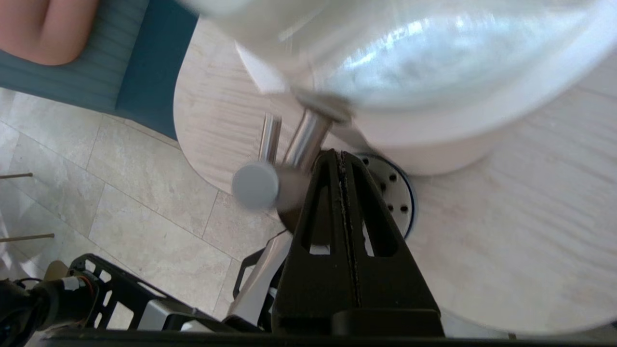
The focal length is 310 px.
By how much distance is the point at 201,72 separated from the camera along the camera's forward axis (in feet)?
1.695

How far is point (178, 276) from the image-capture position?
4.973 feet

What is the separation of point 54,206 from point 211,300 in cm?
138.0

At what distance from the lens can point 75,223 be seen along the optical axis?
188.3 cm

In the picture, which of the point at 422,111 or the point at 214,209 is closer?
the point at 422,111

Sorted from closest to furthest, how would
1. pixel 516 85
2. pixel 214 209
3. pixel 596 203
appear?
pixel 516 85
pixel 596 203
pixel 214 209

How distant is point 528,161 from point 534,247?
0.090 meters

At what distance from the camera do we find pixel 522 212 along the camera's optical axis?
1.052ft

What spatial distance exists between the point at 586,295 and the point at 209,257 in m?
1.396

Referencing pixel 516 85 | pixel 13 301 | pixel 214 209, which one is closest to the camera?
pixel 516 85

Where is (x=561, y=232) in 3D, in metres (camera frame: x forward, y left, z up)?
(0.306, -0.254, -0.059)

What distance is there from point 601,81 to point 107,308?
841 millimetres

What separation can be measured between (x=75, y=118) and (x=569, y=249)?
2465mm

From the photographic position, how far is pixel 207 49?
513mm

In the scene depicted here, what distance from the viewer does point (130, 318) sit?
0.582 m

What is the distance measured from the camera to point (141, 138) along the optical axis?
168.9 cm

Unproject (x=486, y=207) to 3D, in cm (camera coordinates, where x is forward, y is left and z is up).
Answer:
(33.4, -19.4, -3.8)

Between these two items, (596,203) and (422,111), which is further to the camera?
(596,203)

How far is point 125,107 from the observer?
40.01 inches

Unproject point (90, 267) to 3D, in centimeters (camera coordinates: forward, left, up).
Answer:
(64.2, 45.9, -19.8)

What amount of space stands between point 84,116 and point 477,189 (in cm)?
229.0

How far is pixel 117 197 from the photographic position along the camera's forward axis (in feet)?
5.719

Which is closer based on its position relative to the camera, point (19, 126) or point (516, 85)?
point (516, 85)
